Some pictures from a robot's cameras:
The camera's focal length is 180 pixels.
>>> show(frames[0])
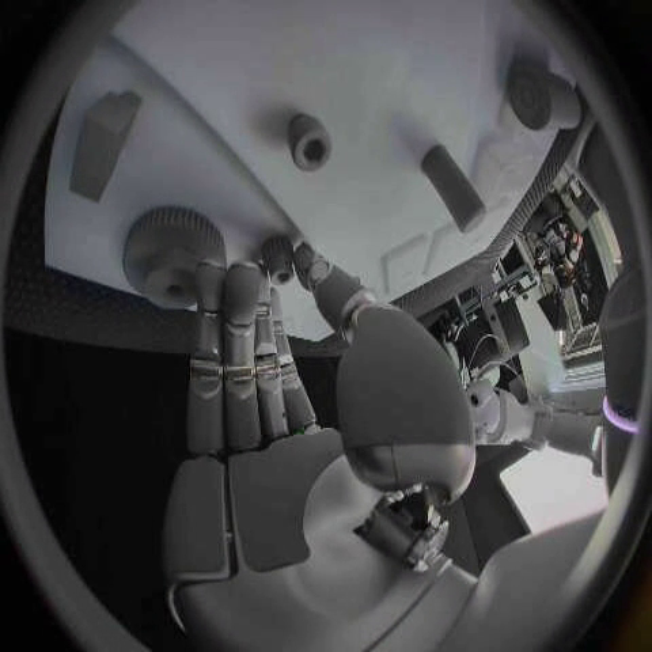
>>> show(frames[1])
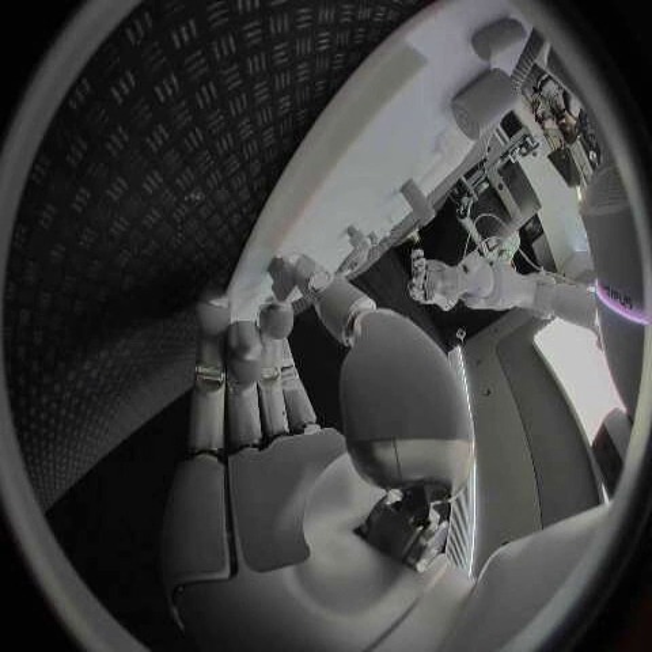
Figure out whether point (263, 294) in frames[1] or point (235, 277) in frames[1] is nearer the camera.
point (235, 277) in frames[1]

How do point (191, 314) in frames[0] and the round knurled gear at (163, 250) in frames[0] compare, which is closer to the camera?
the round knurled gear at (163, 250) in frames[0]

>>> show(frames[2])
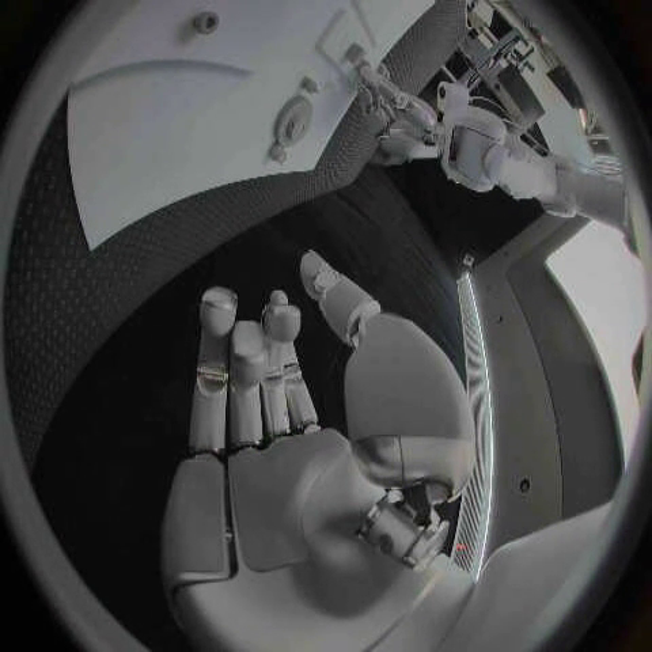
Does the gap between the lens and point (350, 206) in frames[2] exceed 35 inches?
yep

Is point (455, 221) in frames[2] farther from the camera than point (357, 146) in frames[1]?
yep

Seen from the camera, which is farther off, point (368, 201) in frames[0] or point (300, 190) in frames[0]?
point (368, 201) in frames[0]

